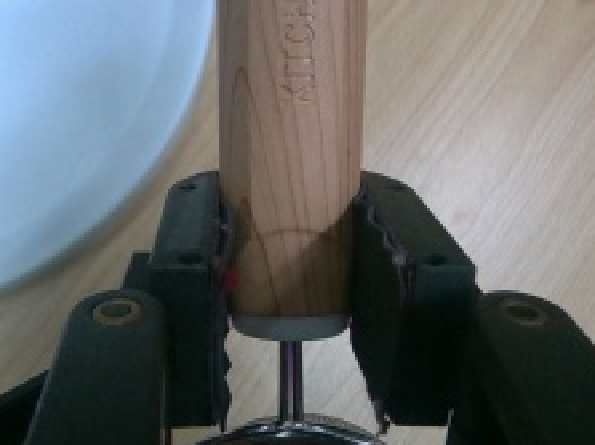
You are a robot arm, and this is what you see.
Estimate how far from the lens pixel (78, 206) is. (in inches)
6.4 in.
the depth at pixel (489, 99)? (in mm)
209 mm.
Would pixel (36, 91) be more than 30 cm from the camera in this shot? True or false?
False.
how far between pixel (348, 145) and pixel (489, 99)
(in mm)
130 mm.
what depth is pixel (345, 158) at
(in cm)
9.6 cm.
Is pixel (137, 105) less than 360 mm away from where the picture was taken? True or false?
True.
